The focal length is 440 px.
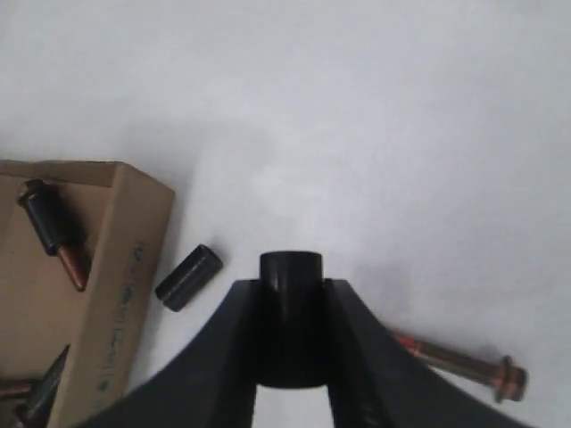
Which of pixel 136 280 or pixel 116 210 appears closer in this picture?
pixel 116 210

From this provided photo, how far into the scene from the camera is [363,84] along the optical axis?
250mm

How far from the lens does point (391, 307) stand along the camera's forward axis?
220 millimetres

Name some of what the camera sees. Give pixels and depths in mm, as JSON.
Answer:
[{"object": "black sleeve", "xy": [290, 334], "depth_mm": 105}, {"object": "loose bolt", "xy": [463, 366], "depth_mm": 200}, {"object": "cardboard box", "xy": [111, 259], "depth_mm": 209}, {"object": "loose sleeve", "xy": [188, 276], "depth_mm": 229}]

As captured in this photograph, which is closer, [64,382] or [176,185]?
[64,382]

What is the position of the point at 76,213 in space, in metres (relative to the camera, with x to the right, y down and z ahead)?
(-0.127, 0.011, 0.269)

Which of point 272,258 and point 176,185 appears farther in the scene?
point 176,185

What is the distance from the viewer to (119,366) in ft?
0.747

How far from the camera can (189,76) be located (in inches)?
10.82

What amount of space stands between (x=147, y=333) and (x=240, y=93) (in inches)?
5.79

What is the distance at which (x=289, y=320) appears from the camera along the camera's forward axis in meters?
0.106

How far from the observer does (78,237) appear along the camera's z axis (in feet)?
0.858

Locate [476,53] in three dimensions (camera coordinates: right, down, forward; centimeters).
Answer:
(10.3, -7.7, 24.1)

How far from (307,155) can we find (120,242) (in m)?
0.108

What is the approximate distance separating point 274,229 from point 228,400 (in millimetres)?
174

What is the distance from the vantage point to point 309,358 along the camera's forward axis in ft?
0.344

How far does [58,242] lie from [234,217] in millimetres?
101

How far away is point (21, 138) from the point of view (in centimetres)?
28.8
